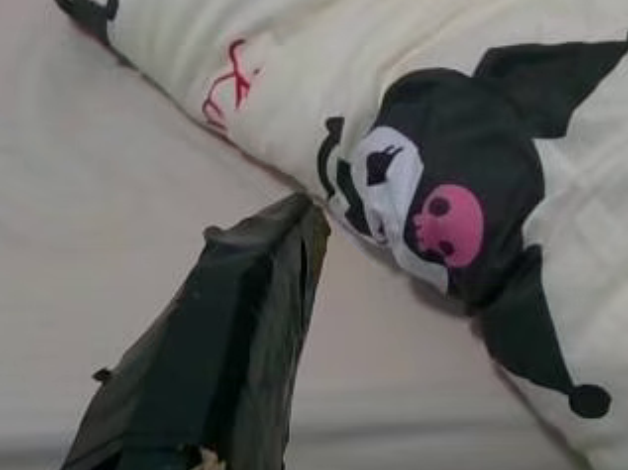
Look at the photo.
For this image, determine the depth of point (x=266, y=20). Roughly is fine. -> Approximately 47 centimetres.
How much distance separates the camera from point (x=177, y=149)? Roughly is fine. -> Approximately 53 centimetres.
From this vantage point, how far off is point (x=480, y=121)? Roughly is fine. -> Approximately 36 centimetres.
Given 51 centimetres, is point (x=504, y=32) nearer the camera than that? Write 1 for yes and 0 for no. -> 1
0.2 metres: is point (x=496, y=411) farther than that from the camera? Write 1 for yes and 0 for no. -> 1
